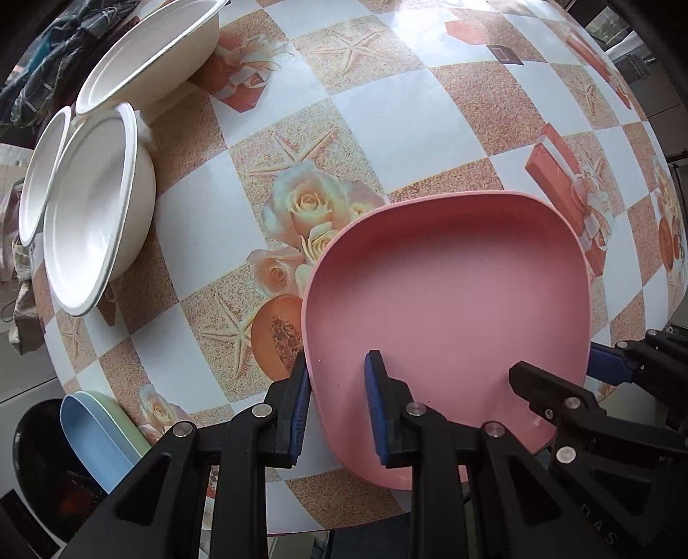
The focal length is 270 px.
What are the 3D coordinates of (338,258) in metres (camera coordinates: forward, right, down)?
(0.115, 0.000, -0.015)

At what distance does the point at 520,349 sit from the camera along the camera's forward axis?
0.376 feet

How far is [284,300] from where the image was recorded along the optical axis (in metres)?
0.144

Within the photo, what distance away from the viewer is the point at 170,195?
14.6cm

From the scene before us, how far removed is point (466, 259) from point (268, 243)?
0.347 ft

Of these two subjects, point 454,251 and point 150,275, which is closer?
point 454,251

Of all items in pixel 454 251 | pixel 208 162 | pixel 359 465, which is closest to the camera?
pixel 359 465

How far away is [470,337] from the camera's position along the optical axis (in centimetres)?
11.9

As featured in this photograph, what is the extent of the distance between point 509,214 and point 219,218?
16.1cm

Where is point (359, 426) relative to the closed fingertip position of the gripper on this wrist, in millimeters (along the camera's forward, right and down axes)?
(-20, 10, 27)

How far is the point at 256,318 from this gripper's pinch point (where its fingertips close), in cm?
5.3

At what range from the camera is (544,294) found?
11.1 cm

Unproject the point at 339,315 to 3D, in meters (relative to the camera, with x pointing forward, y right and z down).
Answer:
(0.117, 0.000, 0.010)

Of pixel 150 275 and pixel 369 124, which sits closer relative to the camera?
pixel 369 124

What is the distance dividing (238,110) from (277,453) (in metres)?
0.190

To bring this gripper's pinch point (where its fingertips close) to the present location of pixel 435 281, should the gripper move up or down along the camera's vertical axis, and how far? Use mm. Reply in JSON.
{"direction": "up", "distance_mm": 40}

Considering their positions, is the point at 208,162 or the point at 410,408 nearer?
the point at 410,408

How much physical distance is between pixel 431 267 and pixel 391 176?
56mm

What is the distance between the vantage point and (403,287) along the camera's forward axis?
0.122 m

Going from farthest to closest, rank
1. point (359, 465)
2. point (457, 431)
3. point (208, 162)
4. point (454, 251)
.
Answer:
1. point (208, 162)
2. point (454, 251)
3. point (359, 465)
4. point (457, 431)

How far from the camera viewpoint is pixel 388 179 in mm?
134

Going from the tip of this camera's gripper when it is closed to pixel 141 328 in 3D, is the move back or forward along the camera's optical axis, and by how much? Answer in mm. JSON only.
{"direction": "forward", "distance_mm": 25}

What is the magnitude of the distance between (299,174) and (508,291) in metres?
0.130

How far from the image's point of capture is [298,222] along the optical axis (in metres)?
0.140

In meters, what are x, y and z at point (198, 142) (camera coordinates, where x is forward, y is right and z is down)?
(0.142, -0.097, -0.104)

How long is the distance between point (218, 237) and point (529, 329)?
0.608 ft

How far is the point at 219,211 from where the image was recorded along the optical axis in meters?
0.144
